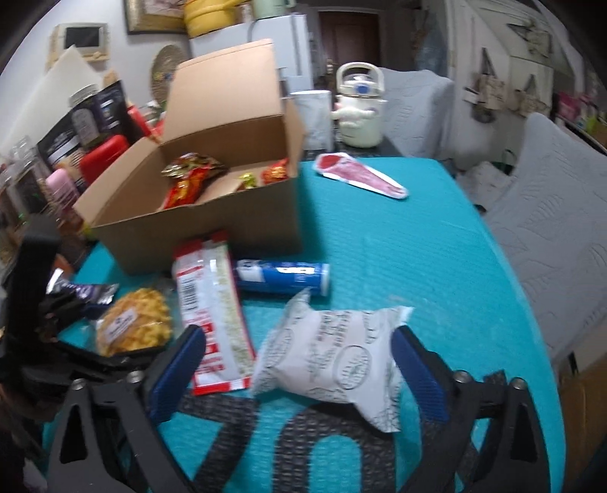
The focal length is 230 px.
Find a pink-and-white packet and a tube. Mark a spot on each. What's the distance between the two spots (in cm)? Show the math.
Pink-and-white packet: pixel (360, 175), depth ≈ 31.9 cm
Tube: pixel (285, 277), depth ≈ 19.2 cm
Offset in the image plane ≈ 17.2 cm
Depth offset = 31.9 − 19.2 = 12.7 cm
Straight-line distance = √(offset in the image plane² + depth offset²) = √(17.2² + 12.7²) = 21.4 cm
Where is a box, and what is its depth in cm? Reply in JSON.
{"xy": [212, 224], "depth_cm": 19.8}
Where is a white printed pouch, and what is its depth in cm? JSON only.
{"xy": [338, 357], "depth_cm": 12.5}
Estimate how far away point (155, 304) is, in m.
0.185
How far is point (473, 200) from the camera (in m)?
1.107
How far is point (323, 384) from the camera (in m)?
0.118
